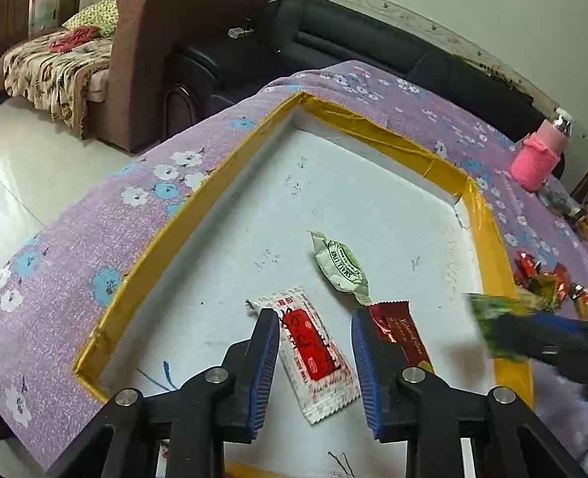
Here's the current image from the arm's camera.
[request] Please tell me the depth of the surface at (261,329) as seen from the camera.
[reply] 10.6 cm
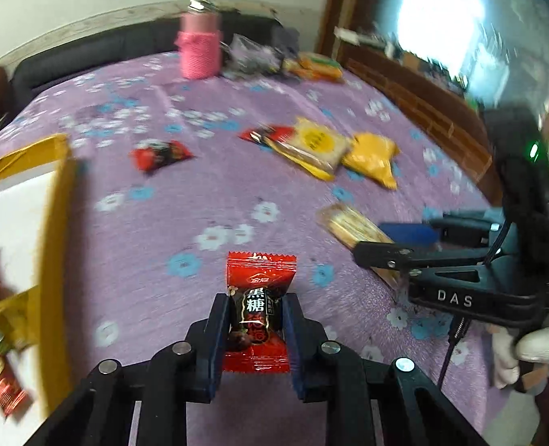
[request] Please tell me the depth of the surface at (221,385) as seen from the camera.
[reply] 11.5 cm
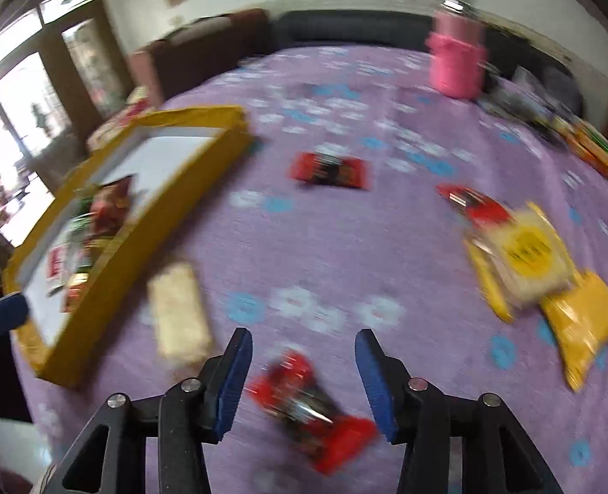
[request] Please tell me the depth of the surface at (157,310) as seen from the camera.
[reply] 15.3 cm
